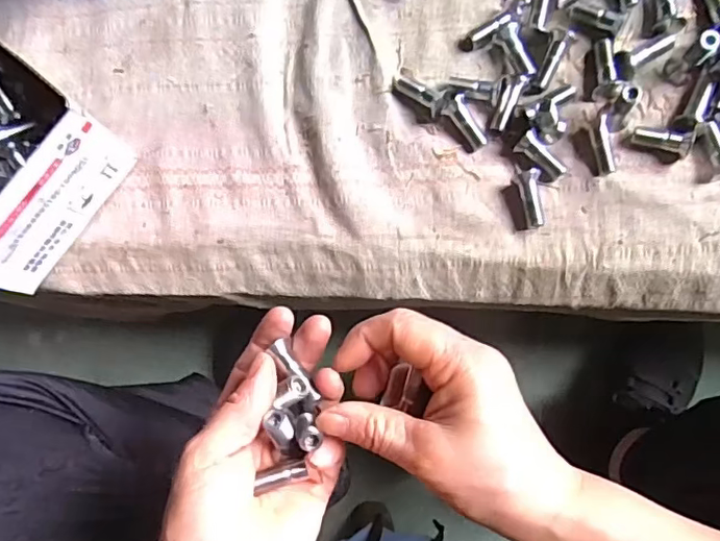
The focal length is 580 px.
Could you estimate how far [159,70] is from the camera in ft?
1.445

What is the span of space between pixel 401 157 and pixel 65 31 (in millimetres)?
269

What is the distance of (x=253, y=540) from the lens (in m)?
0.247

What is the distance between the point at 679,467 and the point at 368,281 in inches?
11.23

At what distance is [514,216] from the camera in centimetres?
39.0

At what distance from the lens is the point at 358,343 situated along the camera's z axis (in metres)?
0.264

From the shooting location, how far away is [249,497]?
0.832ft

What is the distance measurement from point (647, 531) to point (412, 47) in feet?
1.092

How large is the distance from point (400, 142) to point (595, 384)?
377mm

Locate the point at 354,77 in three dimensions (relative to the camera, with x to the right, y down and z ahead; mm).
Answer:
(-3, -129, 423)

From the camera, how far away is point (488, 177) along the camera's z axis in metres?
0.400

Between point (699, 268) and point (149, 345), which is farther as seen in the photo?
point (149, 345)

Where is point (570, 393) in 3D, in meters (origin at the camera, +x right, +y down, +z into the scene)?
(0.239, 0.142, 0.642)

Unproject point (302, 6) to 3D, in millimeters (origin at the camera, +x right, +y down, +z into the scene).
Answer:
(-40, -181, 440)

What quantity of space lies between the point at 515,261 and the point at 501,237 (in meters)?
0.018

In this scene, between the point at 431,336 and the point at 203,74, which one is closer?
the point at 431,336

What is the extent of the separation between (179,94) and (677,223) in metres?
0.348

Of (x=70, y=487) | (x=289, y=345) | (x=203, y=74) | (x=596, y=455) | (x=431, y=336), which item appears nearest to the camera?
(x=431, y=336)

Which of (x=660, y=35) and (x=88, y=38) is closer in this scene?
(x=660, y=35)

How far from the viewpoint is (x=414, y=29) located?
424 mm

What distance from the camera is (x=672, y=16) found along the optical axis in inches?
15.38

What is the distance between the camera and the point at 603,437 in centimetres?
61.2

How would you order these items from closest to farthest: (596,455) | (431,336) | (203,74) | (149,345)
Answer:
(431,336) < (203,74) < (596,455) < (149,345)
